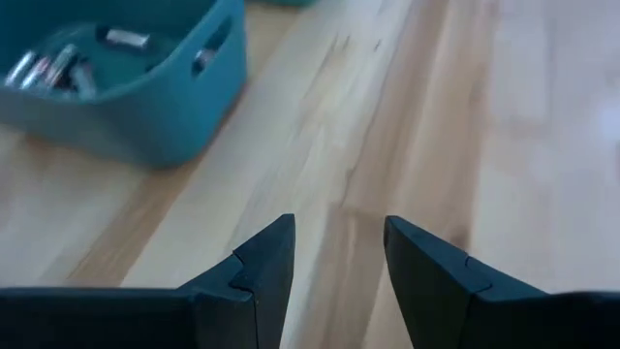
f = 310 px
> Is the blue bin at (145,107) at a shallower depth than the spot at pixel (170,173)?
yep
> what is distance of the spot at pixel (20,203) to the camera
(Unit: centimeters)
19.4 centimeters
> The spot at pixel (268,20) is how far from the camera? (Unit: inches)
11.4 inches
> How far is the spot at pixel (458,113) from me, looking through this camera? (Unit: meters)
0.229 meters
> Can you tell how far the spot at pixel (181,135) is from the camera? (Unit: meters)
0.179 meters
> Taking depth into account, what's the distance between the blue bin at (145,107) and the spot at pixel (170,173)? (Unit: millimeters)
69 millimeters
